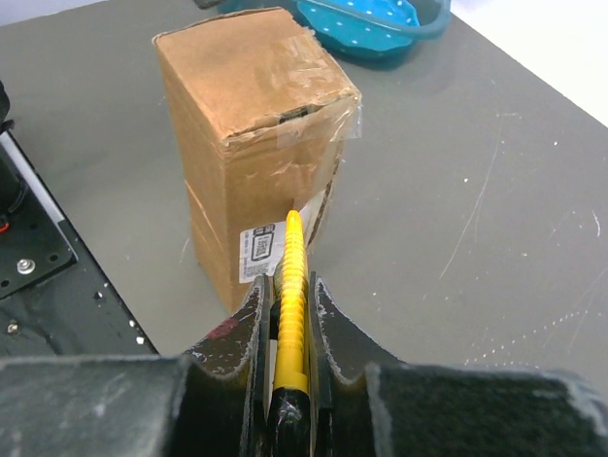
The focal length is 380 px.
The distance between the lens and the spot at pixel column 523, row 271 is 430 mm.
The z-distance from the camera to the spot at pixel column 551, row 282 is 430 mm.
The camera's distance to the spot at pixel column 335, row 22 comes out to 514 mm.
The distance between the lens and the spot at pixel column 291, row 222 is 174 mm.
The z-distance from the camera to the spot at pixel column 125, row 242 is 364 mm.
